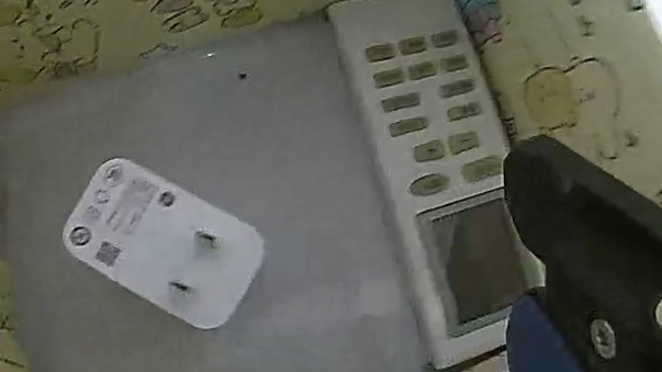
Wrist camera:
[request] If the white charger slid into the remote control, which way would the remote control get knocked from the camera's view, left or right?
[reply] right
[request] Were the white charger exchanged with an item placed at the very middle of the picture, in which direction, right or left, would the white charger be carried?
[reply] right
